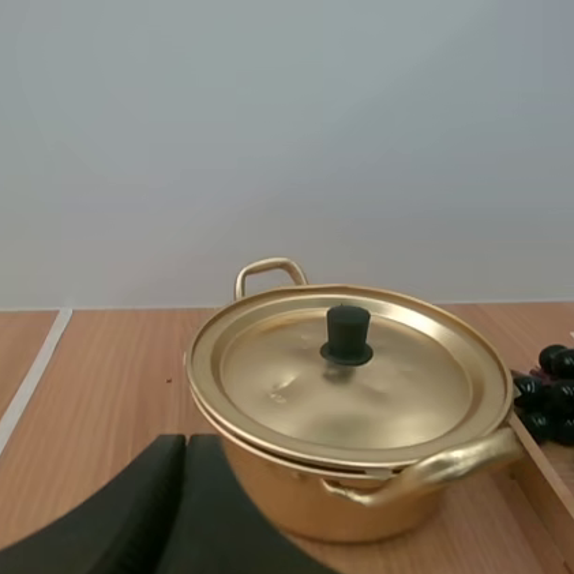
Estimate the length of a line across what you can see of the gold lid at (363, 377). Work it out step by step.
True size: about 16.7 cm
Opposite edges: (186, 372), (511, 383)
Apparent size = sqrt((511 - 186)^2 + (383 - 372)^2) = 325 px
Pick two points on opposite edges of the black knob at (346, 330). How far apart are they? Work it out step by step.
True size: about 3.1 cm
Opposite edges: (346, 306), (346, 364)
Apparent size = 364 - 306 = 58 px
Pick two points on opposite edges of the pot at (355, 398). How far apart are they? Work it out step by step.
True size: about 18.7 cm
Opposite edges: (262, 261), (432, 511)
Apparent size = sqrt((432 - 262)^2 + (511 - 261)^2) = 302 px
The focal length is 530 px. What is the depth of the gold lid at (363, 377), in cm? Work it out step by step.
Depth = focal length * true size / apparent size = 530 * 16.7 / 325 = 27.2 cm
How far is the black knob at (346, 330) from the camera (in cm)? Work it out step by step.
Depth = focal length * true size / apparent size = 530 * 3.1 / 58 = 28.3 cm
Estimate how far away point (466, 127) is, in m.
0.424
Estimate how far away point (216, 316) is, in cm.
33.0
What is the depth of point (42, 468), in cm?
32.3
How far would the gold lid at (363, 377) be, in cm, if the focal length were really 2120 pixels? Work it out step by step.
Depth = focal length * true size / apparent size = 2120 * 16.7 / 325 = 108.9 cm
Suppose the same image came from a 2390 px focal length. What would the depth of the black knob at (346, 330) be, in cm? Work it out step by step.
Depth = focal length * true size / apparent size = 2390 * 3.1 / 58 = 127.7 cm
